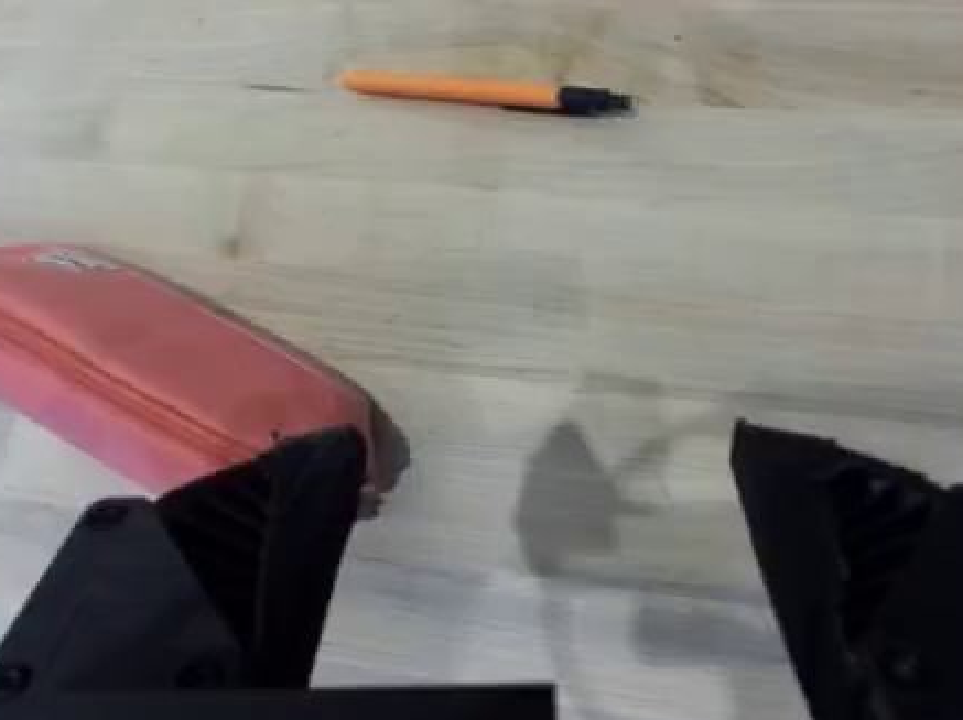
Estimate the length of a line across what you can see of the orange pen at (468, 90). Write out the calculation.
Actual size: about 14.6 cm
Endpoints: (342, 80), (632, 105)
Size in the image = sqrt((632 - 342)^2 + (105 - 80)^2) = 291 px
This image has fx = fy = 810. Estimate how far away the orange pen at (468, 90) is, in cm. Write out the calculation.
Distance = focal length * actual size / size in the image = 810 * 14.6 / 291 = 40.6 cm
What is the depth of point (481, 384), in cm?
38.6
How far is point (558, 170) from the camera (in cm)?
38.7
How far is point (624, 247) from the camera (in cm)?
37.9
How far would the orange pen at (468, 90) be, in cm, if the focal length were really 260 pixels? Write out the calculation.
Distance = focal length * actual size / size in the image = 260 * 14.6 / 291 = 13.0 cm
